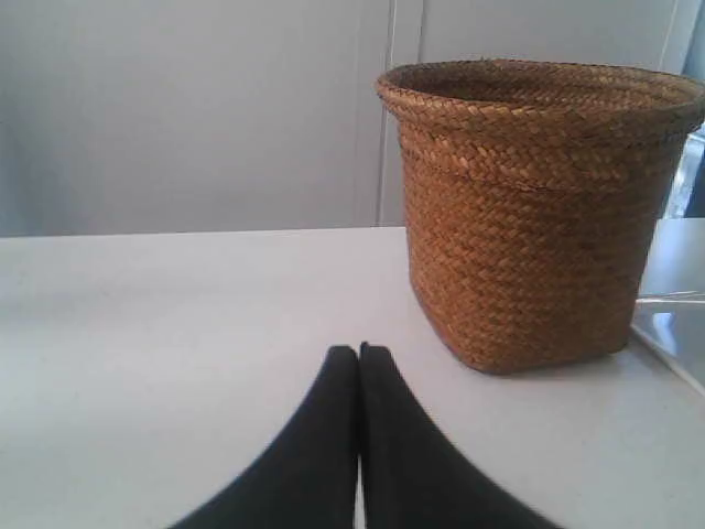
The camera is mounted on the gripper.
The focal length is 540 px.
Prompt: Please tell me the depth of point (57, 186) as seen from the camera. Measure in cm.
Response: 102.5 cm

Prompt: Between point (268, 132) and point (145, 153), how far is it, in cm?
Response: 23.3 cm

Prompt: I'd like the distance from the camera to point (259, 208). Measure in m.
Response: 1.125 m

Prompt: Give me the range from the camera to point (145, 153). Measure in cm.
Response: 103.2 cm

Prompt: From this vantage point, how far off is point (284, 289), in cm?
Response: 59.1 cm

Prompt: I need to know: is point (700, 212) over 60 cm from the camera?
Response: yes

